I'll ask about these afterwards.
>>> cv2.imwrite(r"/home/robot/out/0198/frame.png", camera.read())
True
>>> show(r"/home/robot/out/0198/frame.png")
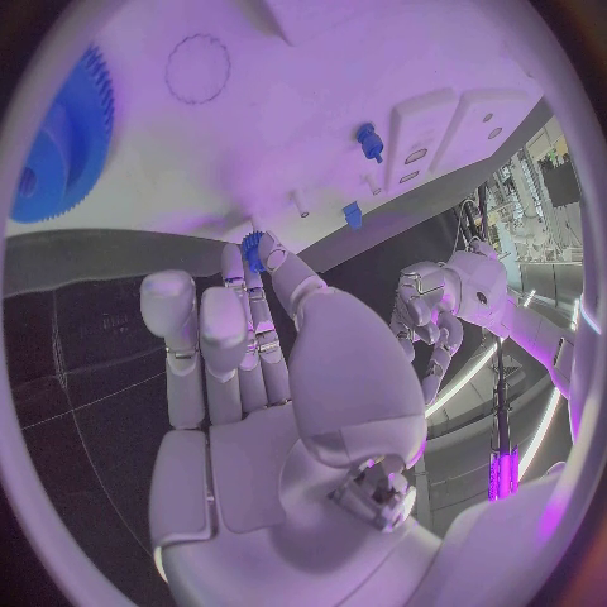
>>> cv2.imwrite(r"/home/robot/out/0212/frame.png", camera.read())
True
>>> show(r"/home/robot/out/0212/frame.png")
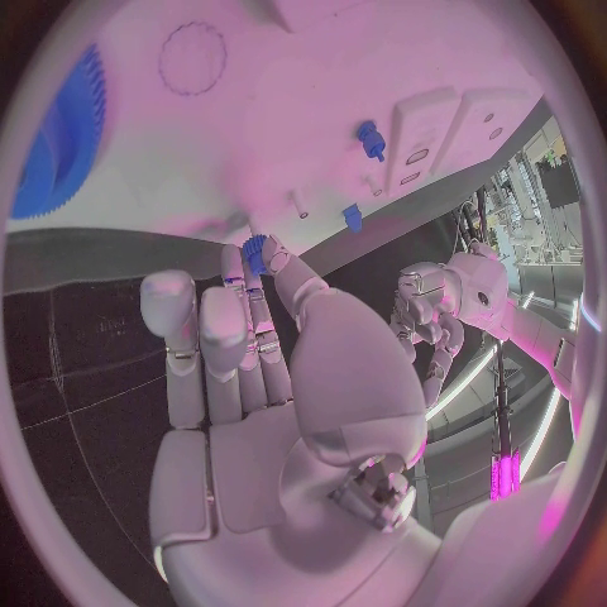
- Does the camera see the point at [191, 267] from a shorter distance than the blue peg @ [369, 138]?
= no
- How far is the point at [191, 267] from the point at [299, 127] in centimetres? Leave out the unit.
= 15.6
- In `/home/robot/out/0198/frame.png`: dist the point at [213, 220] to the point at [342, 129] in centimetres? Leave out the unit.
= 10.7
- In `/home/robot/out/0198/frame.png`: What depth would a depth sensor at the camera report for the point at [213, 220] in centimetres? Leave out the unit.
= 11.9
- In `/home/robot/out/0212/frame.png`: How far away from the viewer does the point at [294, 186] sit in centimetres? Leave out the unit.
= 12.2
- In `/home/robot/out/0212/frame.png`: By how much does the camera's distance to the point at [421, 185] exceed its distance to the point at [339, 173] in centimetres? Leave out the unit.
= 6.2
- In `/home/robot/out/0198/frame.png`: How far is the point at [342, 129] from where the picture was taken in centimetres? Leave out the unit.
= 8.4
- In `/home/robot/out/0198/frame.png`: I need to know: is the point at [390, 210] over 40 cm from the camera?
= no
